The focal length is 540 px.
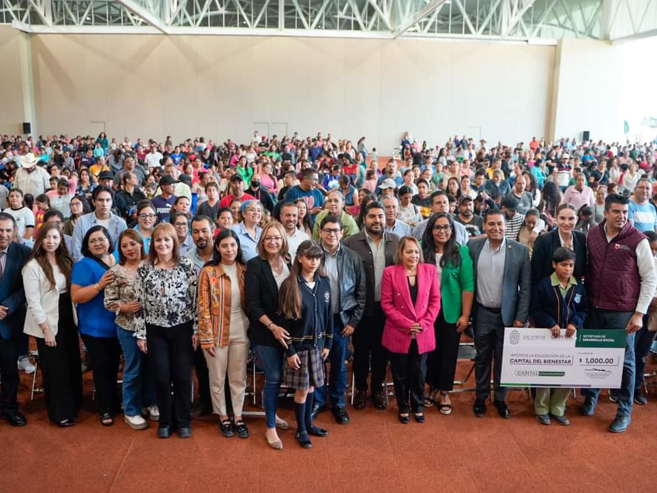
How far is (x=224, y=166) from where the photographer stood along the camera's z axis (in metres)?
14.4

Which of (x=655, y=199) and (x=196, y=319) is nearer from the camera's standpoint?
(x=196, y=319)

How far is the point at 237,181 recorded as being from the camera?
651 cm

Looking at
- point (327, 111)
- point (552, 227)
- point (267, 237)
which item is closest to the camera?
point (267, 237)

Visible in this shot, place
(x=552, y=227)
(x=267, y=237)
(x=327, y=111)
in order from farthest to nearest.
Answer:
(x=327, y=111) > (x=552, y=227) > (x=267, y=237)

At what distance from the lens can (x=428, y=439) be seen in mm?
4105

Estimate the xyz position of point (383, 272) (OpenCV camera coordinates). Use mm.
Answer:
(443, 213, 4357)

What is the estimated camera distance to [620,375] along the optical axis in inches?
173

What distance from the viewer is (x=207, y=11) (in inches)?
939

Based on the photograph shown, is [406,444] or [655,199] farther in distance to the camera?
[655,199]

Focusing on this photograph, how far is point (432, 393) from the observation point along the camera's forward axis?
478 cm

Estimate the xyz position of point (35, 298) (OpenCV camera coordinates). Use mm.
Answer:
(-2208, 393, 4060)

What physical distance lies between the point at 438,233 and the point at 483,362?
118 cm

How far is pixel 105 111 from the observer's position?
78.8 feet

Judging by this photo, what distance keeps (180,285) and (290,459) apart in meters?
1.47

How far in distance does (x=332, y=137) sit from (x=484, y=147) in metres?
7.92

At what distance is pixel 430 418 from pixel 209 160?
607 inches

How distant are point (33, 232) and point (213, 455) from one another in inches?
163

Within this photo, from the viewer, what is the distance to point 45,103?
24.1 metres

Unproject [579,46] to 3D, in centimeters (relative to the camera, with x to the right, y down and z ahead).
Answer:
(1144, -909, 2442)

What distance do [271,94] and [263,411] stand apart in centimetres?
2146

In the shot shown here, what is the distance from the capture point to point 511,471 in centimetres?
368

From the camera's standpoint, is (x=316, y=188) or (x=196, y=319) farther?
(x=316, y=188)
